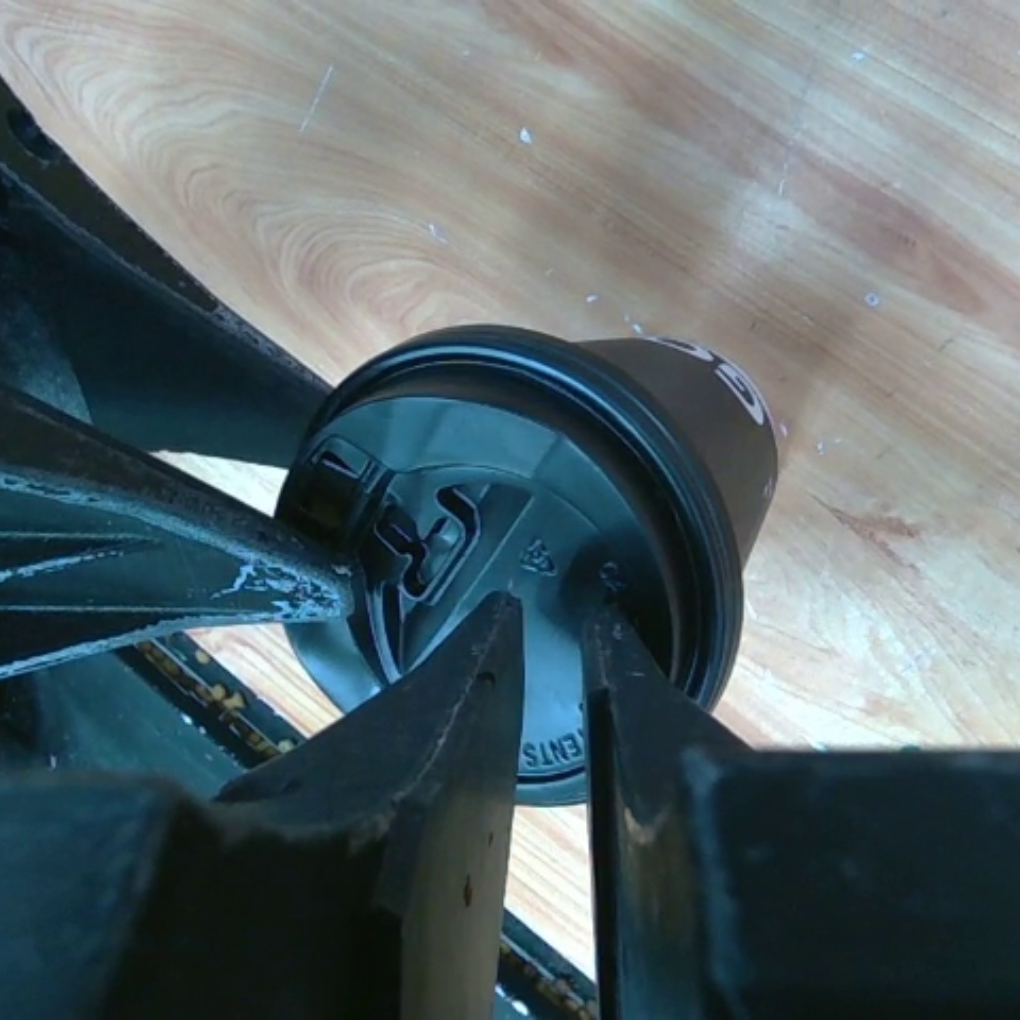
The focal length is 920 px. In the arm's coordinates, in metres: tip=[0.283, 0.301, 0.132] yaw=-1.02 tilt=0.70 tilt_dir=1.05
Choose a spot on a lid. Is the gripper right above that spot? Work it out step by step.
Lid: at (547, 455)
Going straight down, the gripper lands at: (558, 609)
Gap right in the picture ≈ 0.000 m
Gap up in the picture ≈ 0.027 m
Picture right, in the arm's axes = (cos(yaw), sin(yaw)) = (cos(-1.02), sin(-1.02)) = (0.523, -0.852)
Picture up, in the arm's axes = (-sin(yaw), cos(yaw)) = (0.852, 0.523)
Move = gap right * picture right + gap up * picture up = 0.000 * (0.523, -0.852) + 0.027 * (0.852, 0.523) = (0.023, 0.014) m
New position = tip + move = (0.283, 0.301) + (0.023, 0.014) = (0.306, 0.315) m
Distance to move = sqrt(0.023^2 + 0.014^2) = 0.027 m
Lined up (within 0.02 m)? 0.027 >= 0.02, so no
